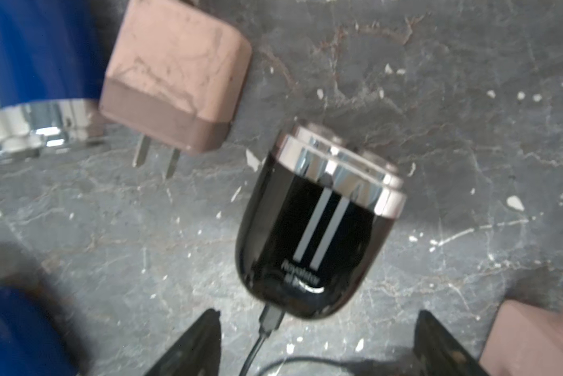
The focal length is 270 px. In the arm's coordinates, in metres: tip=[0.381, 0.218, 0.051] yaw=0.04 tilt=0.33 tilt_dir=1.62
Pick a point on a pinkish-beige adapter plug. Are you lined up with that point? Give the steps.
Pinkish-beige adapter plug: at (541, 355)
Going straight down, the gripper lands at: (323, 304)
Gap right in the image ≈ 0.092 m
Gap up in the image ≈ -0.025 m
Image right, in the arm's axes = (cos(yaw), sin(yaw)) = (cos(0.04), sin(0.04)) = (0.999, 0.040)
Image up, in the arm's axes = (-sin(yaw), cos(yaw)) = (-0.040, 0.999)
Move = gap right × image right + gap up × image up = 0.092 × (0.999, 0.040) + (-0.025) × (-0.040, 0.999) = (0.093, -0.021) m
New position = tip + move = (0.381, 0.218) + (0.093, -0.021) = (0.474, 0.197) m
Length of the move = √(0.093² + (-0.021)²) = 0.095 m
Lined up (within 0.02 m)? 0.095 ≥ 0.02, so no
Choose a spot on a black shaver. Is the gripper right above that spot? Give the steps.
Black shaver: at (328, 199)
Going straight down, the gripper lands at: (323, 304)
Gap right in the image ≈ 0.002 m
Gap up in the image ≈ 0.040 m
Image right, in the arm's axes = (cos(yaw), sin(yaw)) = (cos(0.04), sin(0.04)) = (0.999, 0.040)
Image up, in the arm's axes = (-sin(yaw), cos(yaw)) = (-0.040, 0.999)
Move = gap right × image right + gap up × image up = 0.002 × (0.999, 0.040) + 0.040 × (-0.040, 0.999) = (0.000, 0.040) m
New position = tip + move = (0.381, 0.218) + (0.000, 0.040) = (0.381, 0.258) m
Length of the move = √(0.000² + 0.040²) = 0.040 m
Lined up (within 0.02 m)? 0.040 ≥ 0.02, so no
